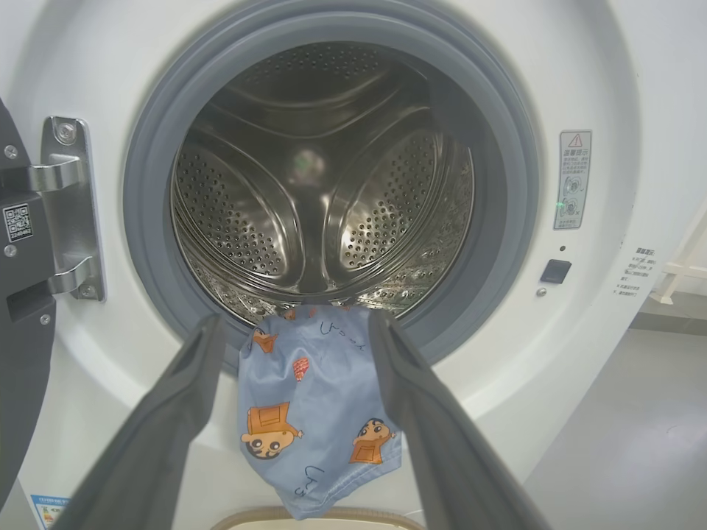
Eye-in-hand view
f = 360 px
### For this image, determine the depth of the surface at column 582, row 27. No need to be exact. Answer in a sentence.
The surface at column 582, row 27 is at a depth of 26 cm.

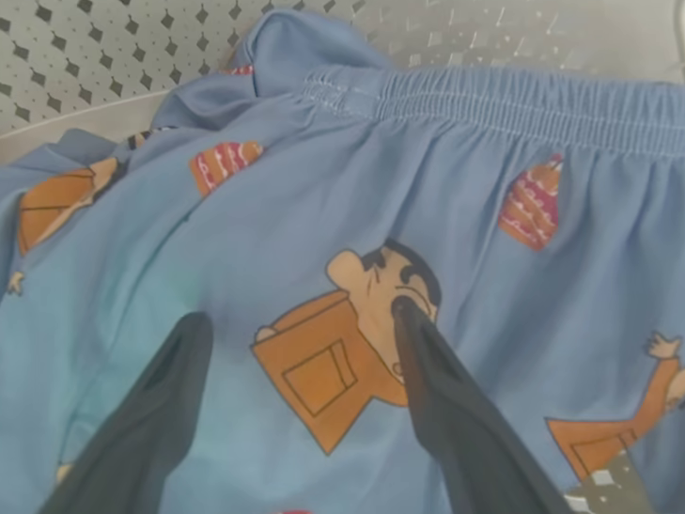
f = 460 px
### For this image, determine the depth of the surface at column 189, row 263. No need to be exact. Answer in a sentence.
The surface at column 189, row 263 is at a depth of 11 cm.

